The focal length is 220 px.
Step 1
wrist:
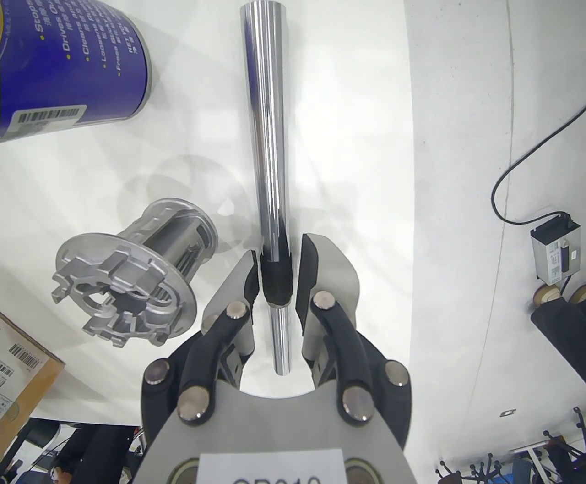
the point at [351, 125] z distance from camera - 4.7 in
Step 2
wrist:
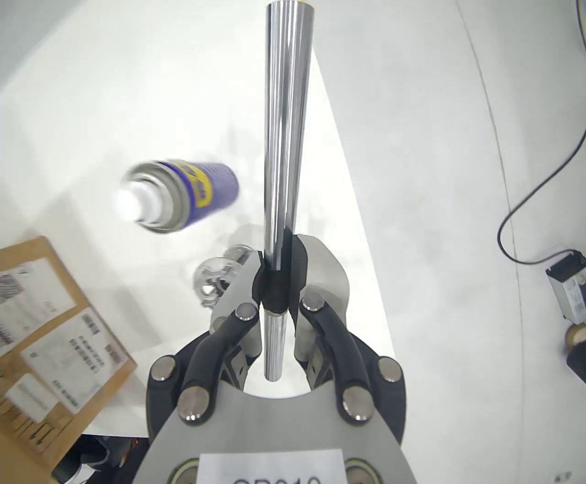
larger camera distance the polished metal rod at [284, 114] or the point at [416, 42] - the point at [416, 42]
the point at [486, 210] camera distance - 28.0 in
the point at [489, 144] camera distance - 25.4 in
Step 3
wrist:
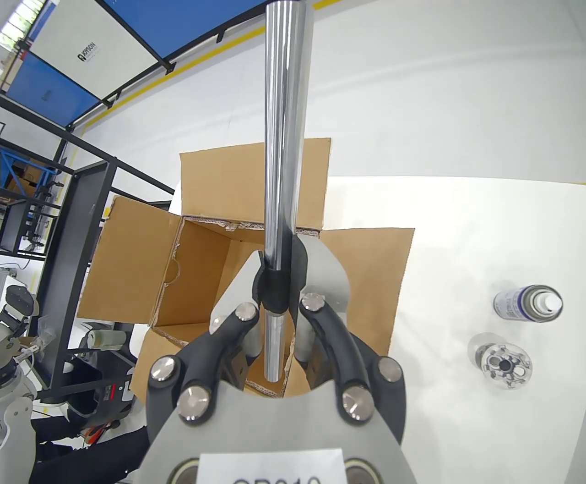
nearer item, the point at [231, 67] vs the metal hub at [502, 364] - the metal hub at [502, 364]
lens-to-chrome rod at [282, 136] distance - 3.4 in
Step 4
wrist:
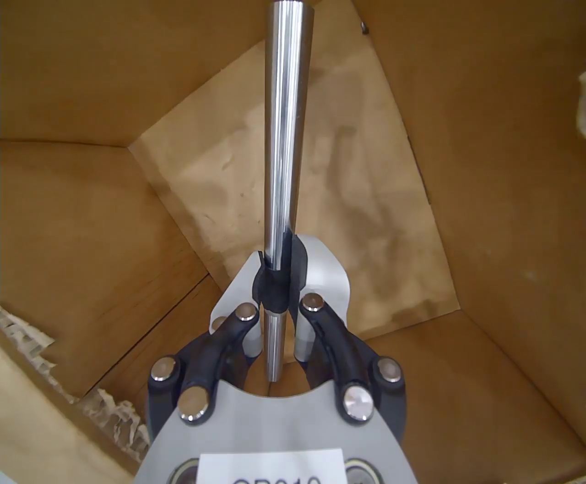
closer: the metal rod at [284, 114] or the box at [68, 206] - the metal rod
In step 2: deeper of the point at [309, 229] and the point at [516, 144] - the point at [516, 144]
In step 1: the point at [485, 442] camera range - 54.9 in
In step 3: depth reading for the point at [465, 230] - 14.3 in
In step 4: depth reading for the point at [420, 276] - 8.4 in
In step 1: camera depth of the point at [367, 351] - 2.9 in
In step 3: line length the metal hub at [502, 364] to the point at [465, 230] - 7.9 in
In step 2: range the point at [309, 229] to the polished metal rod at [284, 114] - 6.0 in
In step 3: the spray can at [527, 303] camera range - 9.5 in
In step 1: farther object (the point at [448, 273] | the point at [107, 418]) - the point at [448, 273]
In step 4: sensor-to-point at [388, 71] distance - 6.1 in
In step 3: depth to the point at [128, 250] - 15.8 in
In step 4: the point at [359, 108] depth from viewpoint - 6.8 in
